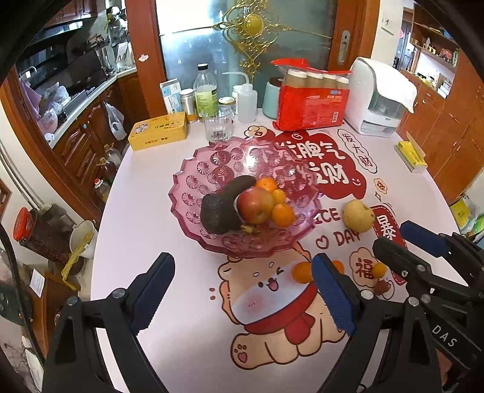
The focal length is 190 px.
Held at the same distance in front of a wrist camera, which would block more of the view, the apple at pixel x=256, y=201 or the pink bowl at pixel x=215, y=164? the pink bowl
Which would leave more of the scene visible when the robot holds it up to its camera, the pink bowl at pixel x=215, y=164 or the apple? the apple
